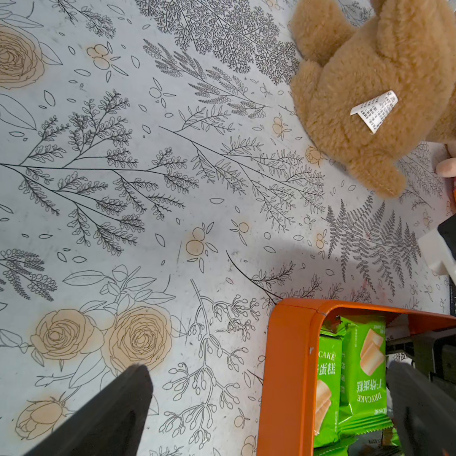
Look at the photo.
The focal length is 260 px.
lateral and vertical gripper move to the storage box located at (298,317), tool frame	right 1.0 in and down 1.8 in
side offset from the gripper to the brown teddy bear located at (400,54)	right 3.7 in
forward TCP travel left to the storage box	2.8 in
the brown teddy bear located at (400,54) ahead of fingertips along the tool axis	5.8 in
